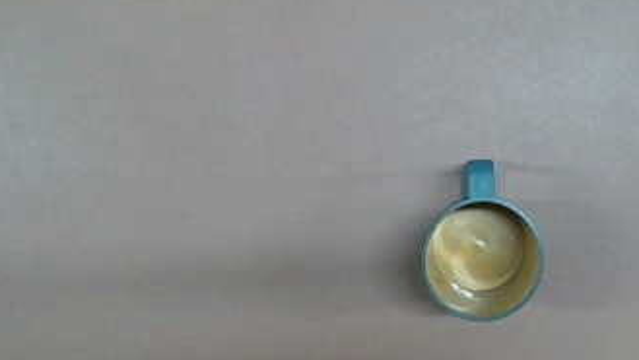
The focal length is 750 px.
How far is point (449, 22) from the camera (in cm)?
56.2
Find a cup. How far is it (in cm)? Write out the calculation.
Location: (482, 259)
Opposite edges: (452, 314), (512, 205)
Size in pixels = sqrt((512 - 452)**2 + (314 - 205)**2) = 124 px
Actual size ~ 9.2 cm
Distance = focal length * actual size / size in pixels = 750 * 9.2 / 124 = 55.6 cm
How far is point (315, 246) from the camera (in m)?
0.592
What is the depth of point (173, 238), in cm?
59.7
